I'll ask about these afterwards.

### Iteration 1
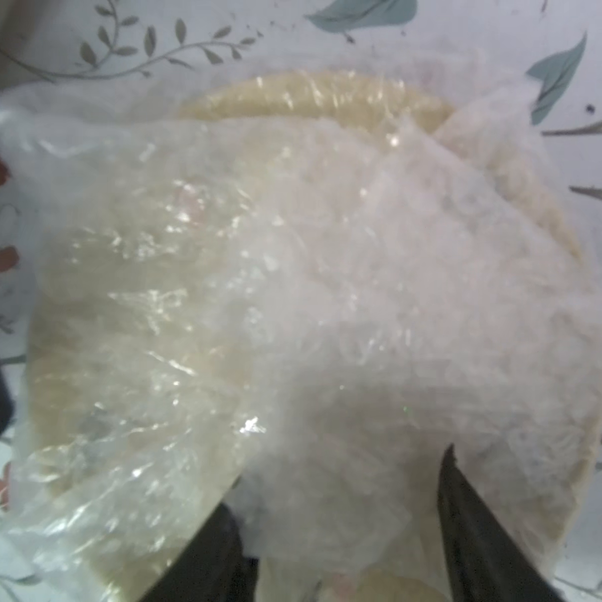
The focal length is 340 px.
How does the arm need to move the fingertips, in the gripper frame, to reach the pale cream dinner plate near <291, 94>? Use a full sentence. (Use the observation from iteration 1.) For the jaws to reach the pale cream dinner plate near <291, 94>, they need to travel 18 mm left, 93 mm up and 46 mm forward.

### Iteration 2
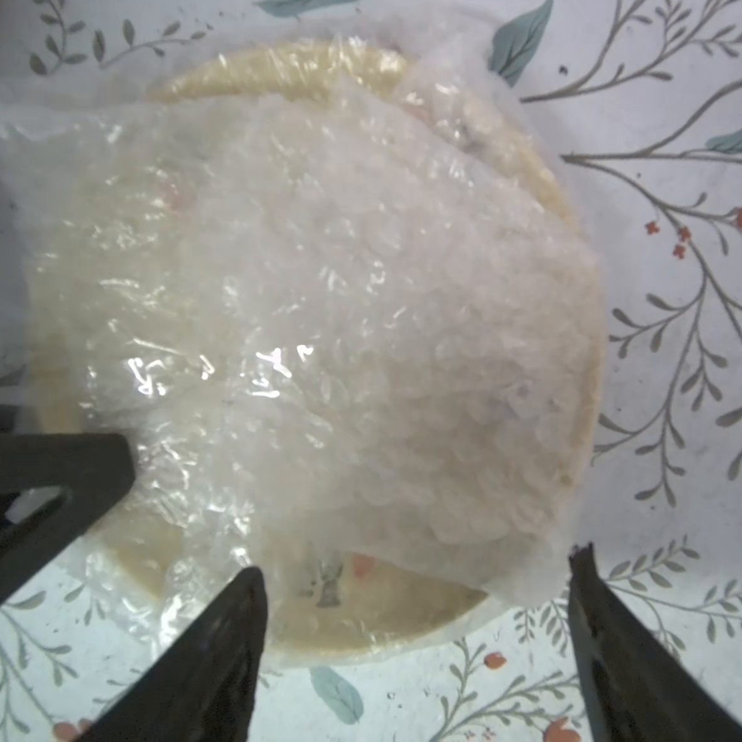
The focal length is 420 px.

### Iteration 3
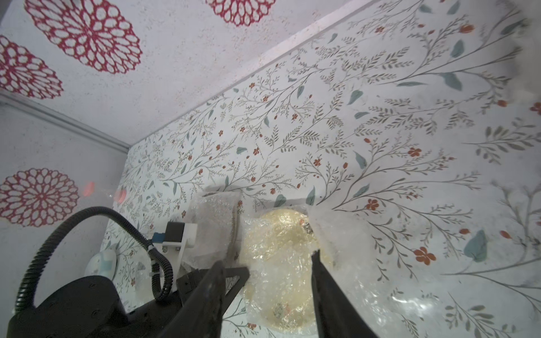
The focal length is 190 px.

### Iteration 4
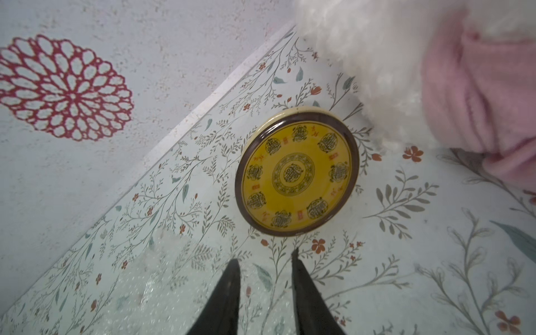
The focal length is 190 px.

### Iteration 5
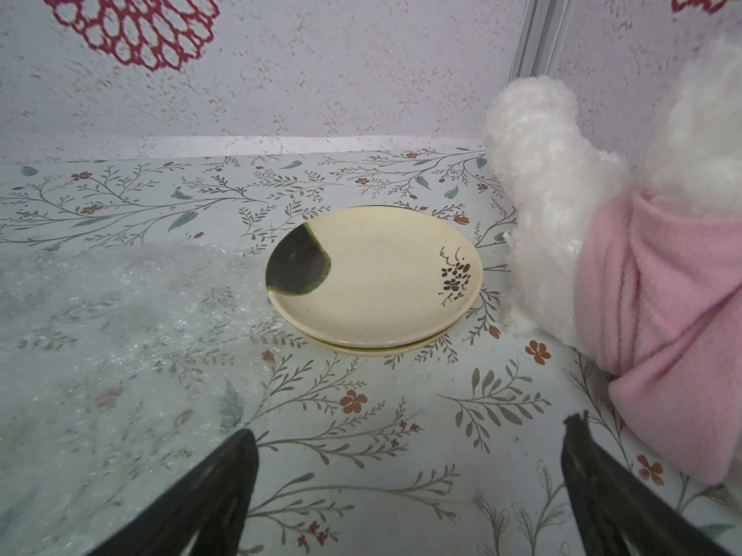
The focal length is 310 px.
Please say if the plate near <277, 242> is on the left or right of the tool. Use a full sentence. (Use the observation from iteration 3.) Relative to the end effector, the plate near <277, 242> falls on the right.
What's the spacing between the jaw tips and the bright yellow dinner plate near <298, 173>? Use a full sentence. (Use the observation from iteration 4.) The gap between the jaw tips and the bright yellow dinner plate near <298, 173> is about 141 mm.
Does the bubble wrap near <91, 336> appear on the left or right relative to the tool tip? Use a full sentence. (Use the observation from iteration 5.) Horizontally, the bubble wrap near <91, 336> is offset from the gripper to the left.
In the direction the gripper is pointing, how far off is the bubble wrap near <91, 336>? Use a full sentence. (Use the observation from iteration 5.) Moving straight along its axis, the tool tip reaches the level of the bubble wrap near <91, 336> after 101 mm.
